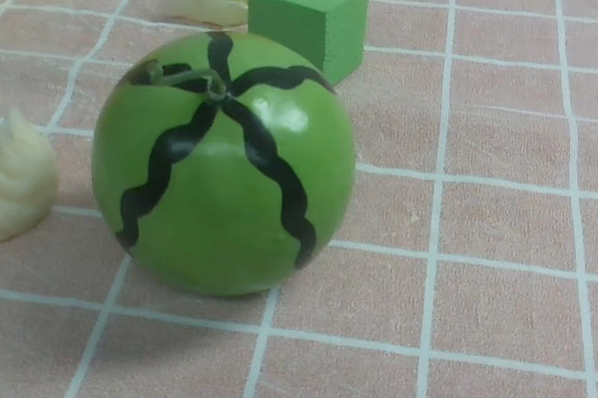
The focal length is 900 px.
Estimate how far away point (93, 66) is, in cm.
36.3
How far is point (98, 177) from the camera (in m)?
0.25
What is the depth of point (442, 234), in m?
0.30
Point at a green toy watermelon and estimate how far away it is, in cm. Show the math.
Pixel: (222, 150)
Endpoints: (114, 235), (333, 89)
Apparent size = √((333 − 114)² + (235 − 89)²) = 263 px
Actual size ≈ 7.1 cm
Depth = focal length × actual size / apparent size = 900 × 7.1 / 263 = 24.3 cm
